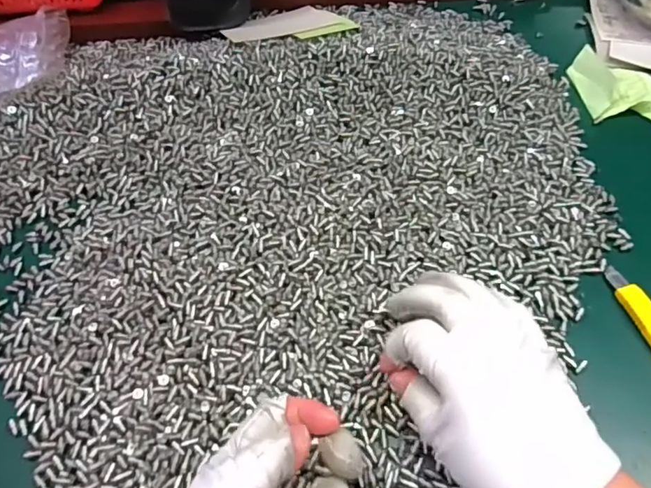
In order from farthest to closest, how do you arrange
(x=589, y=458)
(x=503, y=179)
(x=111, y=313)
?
(x=503, y=179), (x=111, y=313), (x=589, y=458)

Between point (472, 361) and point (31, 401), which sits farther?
point (31, 401)

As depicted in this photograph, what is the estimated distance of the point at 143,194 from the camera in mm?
423

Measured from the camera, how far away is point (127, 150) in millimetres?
434

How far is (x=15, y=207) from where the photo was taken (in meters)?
0.422

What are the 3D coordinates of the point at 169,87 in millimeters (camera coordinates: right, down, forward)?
(-137, -138, 436)

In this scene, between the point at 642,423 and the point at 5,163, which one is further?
the point at 5,163

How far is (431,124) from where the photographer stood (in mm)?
435

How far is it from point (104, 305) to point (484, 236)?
0.904 ft

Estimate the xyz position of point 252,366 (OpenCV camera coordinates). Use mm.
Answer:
(-46, 74, 340)

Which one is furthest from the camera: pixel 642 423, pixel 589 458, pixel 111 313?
pixel 111 313

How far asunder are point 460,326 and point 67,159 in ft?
1.133

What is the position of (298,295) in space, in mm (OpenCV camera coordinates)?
(-19, 33, 364)

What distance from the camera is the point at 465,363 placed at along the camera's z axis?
27.3 cm

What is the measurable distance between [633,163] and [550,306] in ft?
0.521

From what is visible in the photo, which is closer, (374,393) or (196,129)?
(374,393)

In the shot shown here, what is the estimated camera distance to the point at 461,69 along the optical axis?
447 mm

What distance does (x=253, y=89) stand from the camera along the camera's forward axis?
0.444 m

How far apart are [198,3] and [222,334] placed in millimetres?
338

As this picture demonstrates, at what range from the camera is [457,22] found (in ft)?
1.676

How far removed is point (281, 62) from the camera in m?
0.451

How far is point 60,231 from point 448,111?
33.7 cm

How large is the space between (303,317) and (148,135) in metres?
0.211
